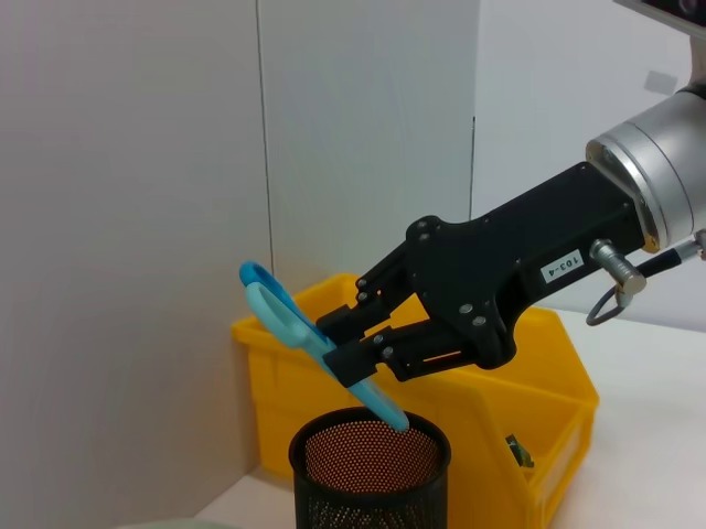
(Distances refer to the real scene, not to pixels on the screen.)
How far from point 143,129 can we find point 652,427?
1.476ft

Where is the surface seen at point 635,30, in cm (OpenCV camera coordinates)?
(29.4, -24.0, 68.7)

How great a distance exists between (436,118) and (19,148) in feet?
1.555

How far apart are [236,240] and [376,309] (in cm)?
16.8

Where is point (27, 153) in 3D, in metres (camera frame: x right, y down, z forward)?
(-0.146, -0.052, 0.312)

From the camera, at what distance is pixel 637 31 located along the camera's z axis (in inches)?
27.05

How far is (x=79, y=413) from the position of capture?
0.361 metres

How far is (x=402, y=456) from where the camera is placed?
368mm

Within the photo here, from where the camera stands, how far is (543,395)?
483 millimetres

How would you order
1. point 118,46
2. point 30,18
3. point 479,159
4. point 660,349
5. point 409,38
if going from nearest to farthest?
point 30,18 < point 118,46 < point 409,38 < point 660,349 < point 479,159

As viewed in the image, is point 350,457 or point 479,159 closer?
point 350,457

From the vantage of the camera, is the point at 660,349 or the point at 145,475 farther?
the point at 660,349

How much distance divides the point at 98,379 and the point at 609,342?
53.9 centimetres

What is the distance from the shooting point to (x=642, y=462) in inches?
19.78

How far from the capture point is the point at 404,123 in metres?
0.641

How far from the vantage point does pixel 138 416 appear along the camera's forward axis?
39.7 centimetres

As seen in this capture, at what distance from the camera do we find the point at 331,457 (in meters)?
0.366

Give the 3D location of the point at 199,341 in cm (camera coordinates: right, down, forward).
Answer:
(-9.4, 4.8, 43.3)

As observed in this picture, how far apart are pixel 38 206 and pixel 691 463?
18.53 inches

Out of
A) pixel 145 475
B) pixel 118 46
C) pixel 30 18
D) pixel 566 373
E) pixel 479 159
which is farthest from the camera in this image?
pixel 479 159

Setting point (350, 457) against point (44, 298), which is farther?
point (350, 457)

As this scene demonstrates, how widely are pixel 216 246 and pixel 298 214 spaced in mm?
94

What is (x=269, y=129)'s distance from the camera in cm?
46.3
